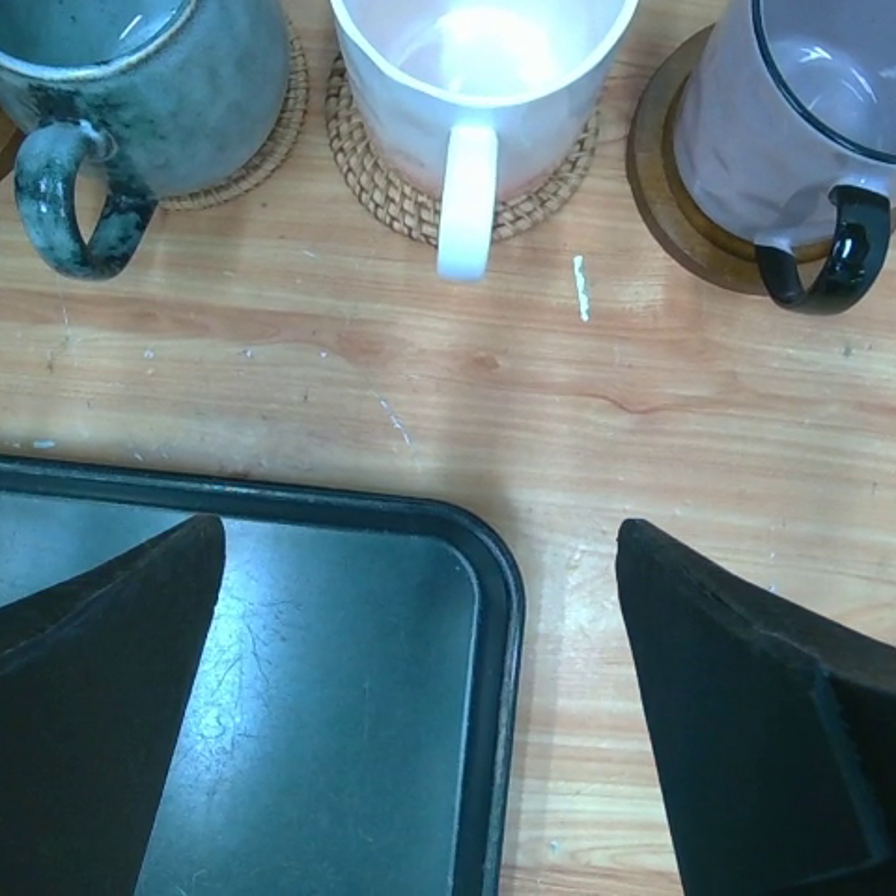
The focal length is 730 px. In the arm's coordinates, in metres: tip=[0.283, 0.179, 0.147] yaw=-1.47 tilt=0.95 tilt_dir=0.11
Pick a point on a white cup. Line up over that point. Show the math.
White cup: pixel (525, 55)
Spot straight below the gripper: (432, 522)
Error right in the picture: about 0.034 m
Error up in the picture: about 0.181 m
Picture right, in the arm's axes = (cos(yaw), sin(yaw)) = (cos(-1.47), sin(-1.47)) = (0.101, -0.995)
Picture up, in the arm's axes = (-sin(yaw), cos(yaw)) = (0.995, 0.101)
Move = error right * picture right + error up * picture up = 0.034 * (0.101, -0.995) + 0.181 * (0.995, 0.101) = (0.184, -0.016) m
New position = tip + move = (0.283, 0.179) + (0.184, -0.016) = (0.467, 0.163) m
Distance to move = sqrt(0.184^2 + (-0.016)^2) = 0.185 m
Already lined up (within 0.02 m)? 0.185 >= 0.02, so no
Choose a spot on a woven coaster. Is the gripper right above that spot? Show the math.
Woven coaster: pixel (385, 195)
Spot straight below the gripper: (432, 522)
Error right in the picture: about -0.019 m
Error up in the picture: about 0.127 m
Picture right, in the arm's axes = (cos(yaw), sin(yaw)) = (cos(-1.47), sin(-1.47)) = (0.101, -0.995)
Picture up, in the arm's axes = (-sin(yaw), cos(yaw)) = (0.995, 0.101)
Move = error right * picture right + error up * picture up = -0.019 * (0.101, -0.995) + 0.127 * (0.995, 0.101) = (0.124, 0.032) m
New position = tip + move = (0.283, 0.179) + (0.124, 0.032) = (0.407, 0.211) m
Distance to move = sqrt(0.124^2 + 0.032^2) = 0.128 m
Lined up (within 0.02 m)? 0.128 >= 0.02, so no
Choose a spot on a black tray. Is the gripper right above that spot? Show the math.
Black tray: pixel (344, 751)
Spot straight below the gripper: (432, 522)
Error right in the picture: about -0.034 m
Error up in the picture: about -0.088 m
Picture right, in the arm's axes = (cos(yaw), sin(yaw)) = (cos(-1.47), sin(-1.47)) = (0.101, -0.995)
Picture up, in the arm's axes = (-sin(yaw), cos(yaw)) = (0.995, 0.101)
Move = error right * picture right + error up * picture up = -0.034 * (0.101, -0.995) + (-0.088) * (0.995, 0.101) = (-0.091, 0.025) m
New position = tip + move = (0.283, 0.179) + (-0.091, 0.025) = (0.192, 0.204) m
Distance to move = sqrt((-0.091)^2 + 0.025^2) = 0.094 m
Lined up (within 0.02 m)? 0.094 >= 0.02, so no
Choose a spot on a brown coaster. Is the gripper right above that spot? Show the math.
Brown coaster: pixel (712, 252)
Spot straight below the gripper: (432, 522)
Error right in the picture: about 0.105 m
Error up in the picture: about 0.102 m
Picture right, in the arm's axes = (cos(yaw), sin(yaw)) = (cos(-1.47), sin(-1.47)) = (0.101, -0.995)
Picture up, in the arm's axes = (-sin(yaw), cos(yaw)) = (0.995, 0.101)
Move = error right * picture right + error up * picture up = 0.105 * (0.101, -0.995) + 0.102 * (0.995, 0.101) = (0.112, -0.094) m
New position = tip + move = (0.283, 0.179) + (0.112, -0.094) = (0.395, 0.085) m
Distance to move = sqrt(0.112^2 + (-0.094)^2) = 0.146 m
Lined up (within 0.02 m)? 0.146 >= 0.02, so no
